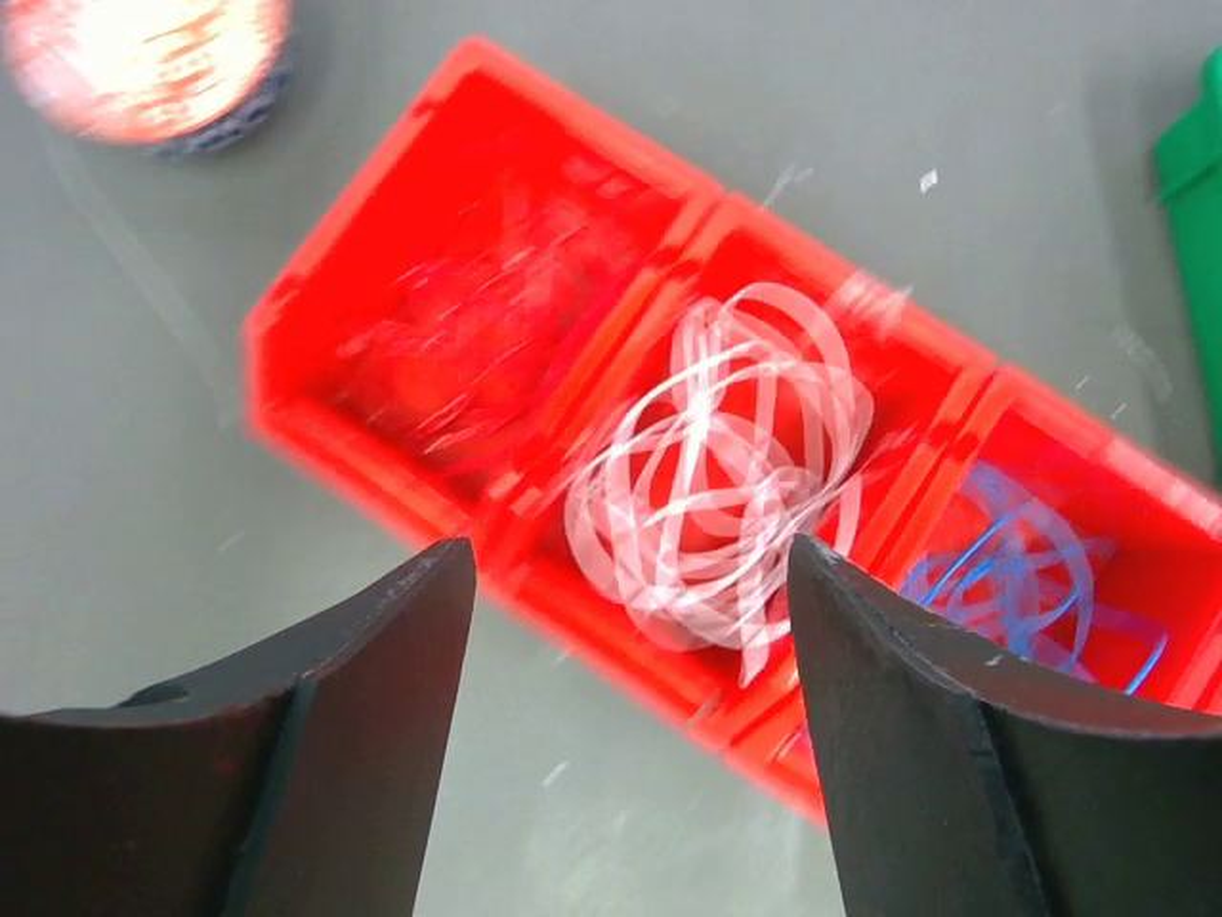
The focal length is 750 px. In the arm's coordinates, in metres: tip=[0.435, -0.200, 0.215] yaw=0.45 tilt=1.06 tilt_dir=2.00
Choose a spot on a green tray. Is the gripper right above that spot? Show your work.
Green tray: pixel (1190, 148)
Where the gripper would land: (616, 578)
Offset right in the picture ≈ 0.265 m
Offset up in the picture ≈ 0.195 m
Picture right, in the arm's axes = (cos(yaw), sin(yaw)) = (cos(0.45), sin(0.45)) = (0.900, 0.435)
Picture up, in the arm's axes = (-sin(yaw), cos(yaw)) = (-0.435, 0.900)
Move = offset right × picture right + offset up × picture up = 0.265 × (0.900, 0.435) + 0.195 × (-0.435, 0.900) = (0.154, 0.291) m
New position = tip + move = (0.435, -0.200) + (0.154, 0.291) = (0.589, 0.091) m
Length of the move = √(0.154² + 0.291²) = 0.329 m
Lined up (within 0.02 m)? 0.329 ≥ 0.02, so no
